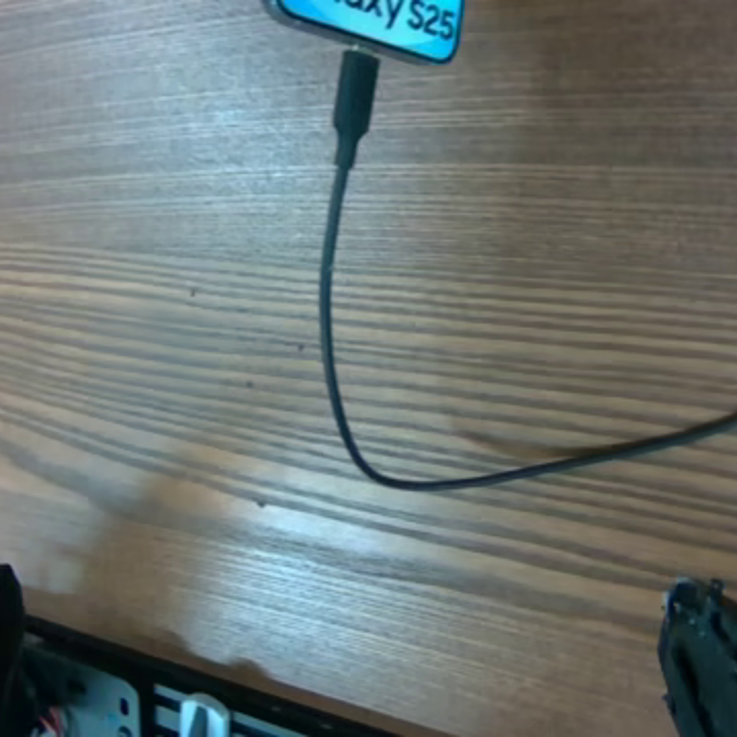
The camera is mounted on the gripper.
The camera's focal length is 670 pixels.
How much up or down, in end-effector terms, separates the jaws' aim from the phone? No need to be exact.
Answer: Up by 8 cm.
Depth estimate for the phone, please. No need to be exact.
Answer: 20 cm.
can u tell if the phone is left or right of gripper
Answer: Right.
